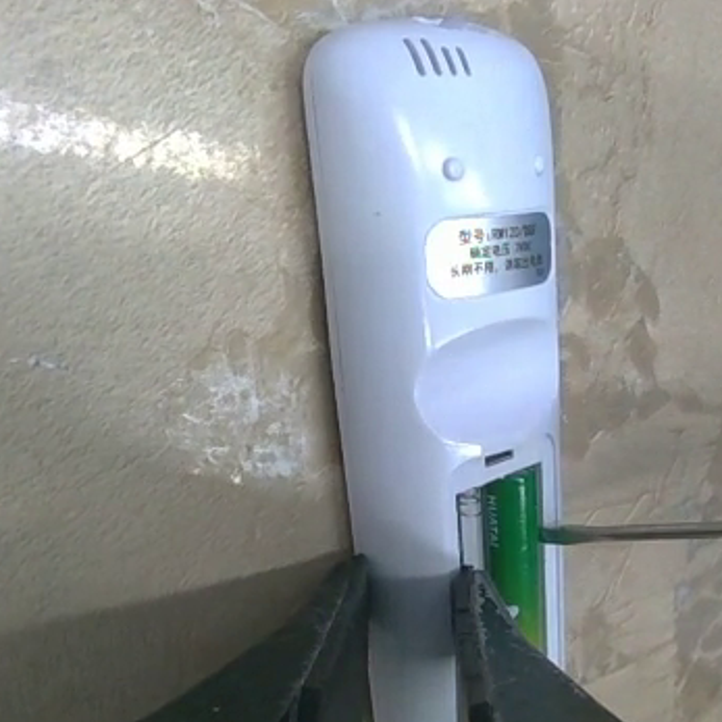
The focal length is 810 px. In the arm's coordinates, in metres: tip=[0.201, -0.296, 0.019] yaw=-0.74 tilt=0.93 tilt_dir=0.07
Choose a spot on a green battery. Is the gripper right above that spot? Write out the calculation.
Green battery: pixel (514, 556)
Going straight down, the gripper lands at: (411, 594)
Offset right in the picture ≈ 0.017 m
Offset up in the picture ≈ 0.005 m
Picture right, in the arm's axes = (cos(yaw), sin(yaw)) = (cos(-0.74), sin(-0.74)) = (0.738, -0.674)
Picture up, in the arm's axes = (-sin(yaw), cos(yaw)) = (0.674, 0.738)
Move = offset right × picture right + offset up × picture up = 0.017 × (0.738, -0.674) + 0.005 × (0.674, 0.738) = (0.016, -0.008) m
Goal = tip + move = (0.201, -0.296) + (0.016, -0.008) = (0.217, -0.304) m
Distance to move = √(0.016² + (-0.008)²) = 0.018 m
Lined up (within 0.02 m)? 0.018 < 0.02, so yes
